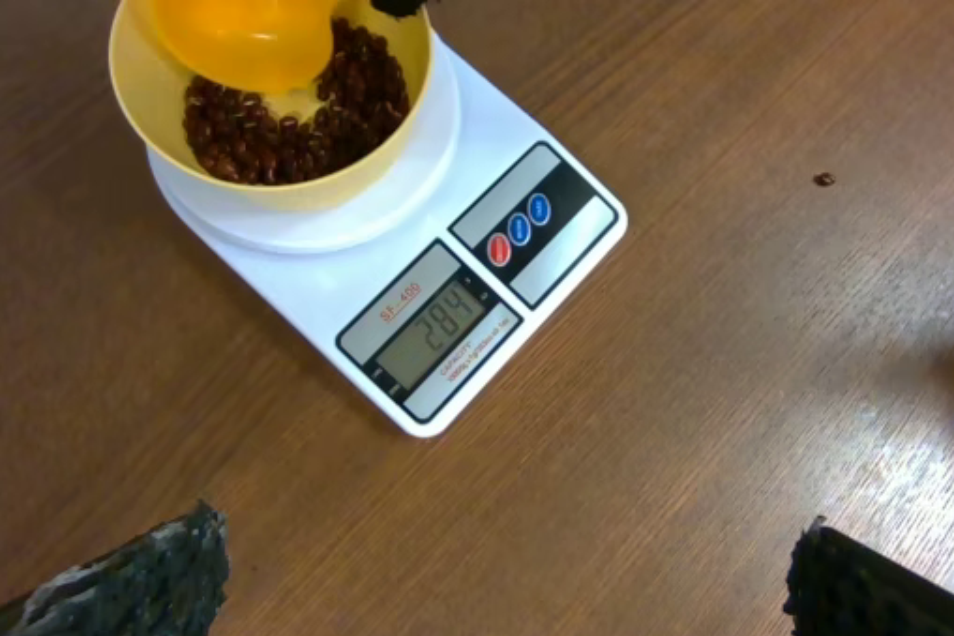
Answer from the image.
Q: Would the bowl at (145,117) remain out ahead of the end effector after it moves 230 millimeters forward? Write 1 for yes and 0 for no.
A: 0
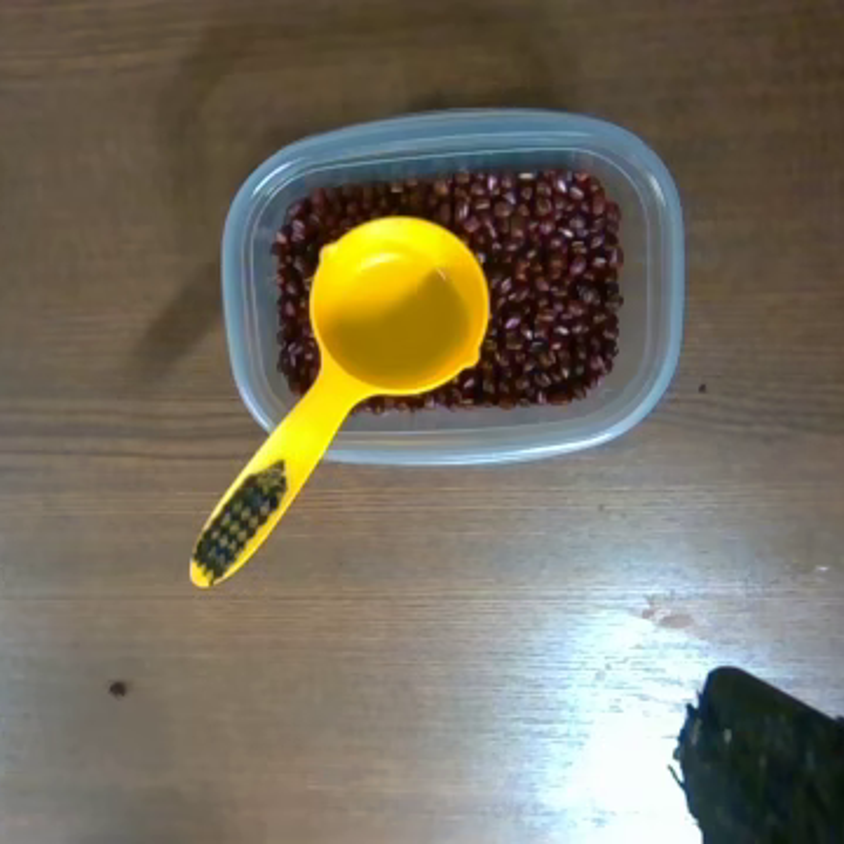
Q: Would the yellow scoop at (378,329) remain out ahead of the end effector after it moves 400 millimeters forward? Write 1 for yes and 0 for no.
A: 0
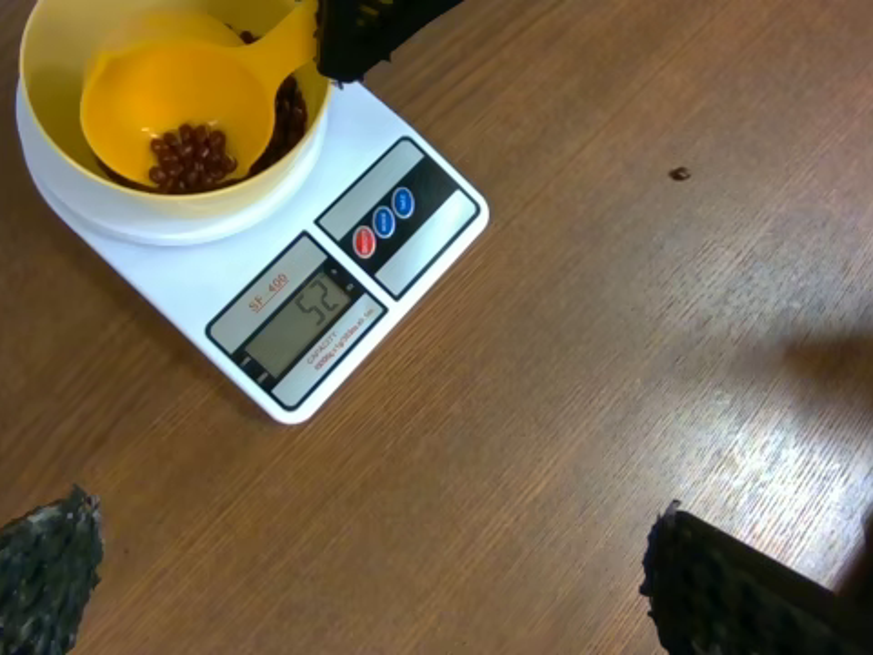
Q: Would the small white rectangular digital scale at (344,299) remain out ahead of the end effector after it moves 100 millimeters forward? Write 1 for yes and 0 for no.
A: 1
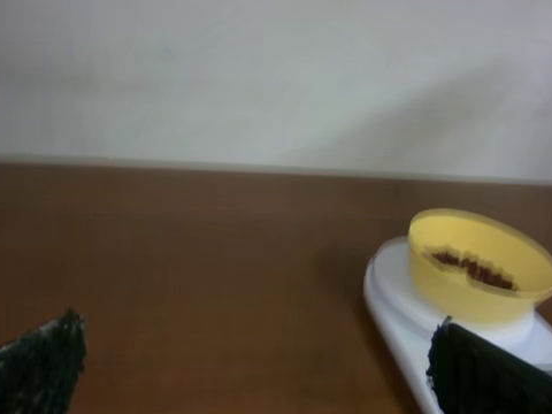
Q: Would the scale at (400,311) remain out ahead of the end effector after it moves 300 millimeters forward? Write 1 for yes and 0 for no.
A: 0
